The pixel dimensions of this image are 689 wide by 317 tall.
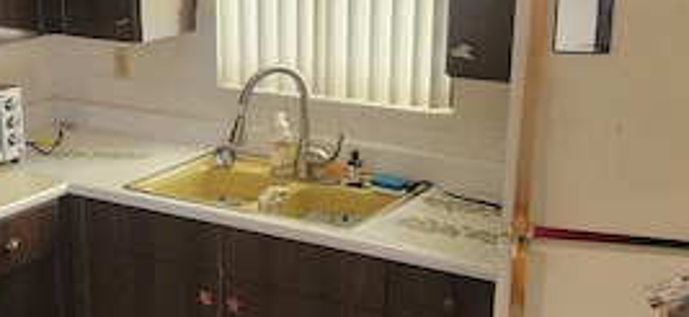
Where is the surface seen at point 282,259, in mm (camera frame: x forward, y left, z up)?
(2949, 162, -262)

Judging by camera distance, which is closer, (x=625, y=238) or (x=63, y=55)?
(x=625, y=238)

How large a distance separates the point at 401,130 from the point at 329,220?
13.3 inches

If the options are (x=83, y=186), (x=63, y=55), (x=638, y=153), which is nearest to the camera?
(x=638, y=153)

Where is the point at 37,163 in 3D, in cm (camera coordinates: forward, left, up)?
(345, 95, -1)

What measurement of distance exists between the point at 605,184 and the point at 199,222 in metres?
1.28

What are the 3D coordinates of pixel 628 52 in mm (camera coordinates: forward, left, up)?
(2035, -484, 181)

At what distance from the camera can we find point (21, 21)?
3324 millimetres

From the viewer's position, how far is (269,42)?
11.4 feet

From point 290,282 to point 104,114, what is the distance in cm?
120

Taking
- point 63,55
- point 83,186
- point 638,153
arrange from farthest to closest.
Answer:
point 63,55 > point 83,186 > point 638,153

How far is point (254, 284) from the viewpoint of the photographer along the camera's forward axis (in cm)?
302

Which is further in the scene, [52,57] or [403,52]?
[52,57]

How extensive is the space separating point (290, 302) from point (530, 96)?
112 centimetres

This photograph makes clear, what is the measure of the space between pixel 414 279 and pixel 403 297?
0.06 meters

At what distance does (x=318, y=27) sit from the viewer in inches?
132

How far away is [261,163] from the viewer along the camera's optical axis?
3.47 m

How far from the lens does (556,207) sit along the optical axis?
215 centimetres

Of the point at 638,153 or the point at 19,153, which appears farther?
the point at 19,153

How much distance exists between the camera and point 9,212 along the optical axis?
9.88 ft

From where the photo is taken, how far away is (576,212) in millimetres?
2145

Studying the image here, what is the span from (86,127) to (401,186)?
1.25 meters

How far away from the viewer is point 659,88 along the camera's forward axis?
2.03 metres
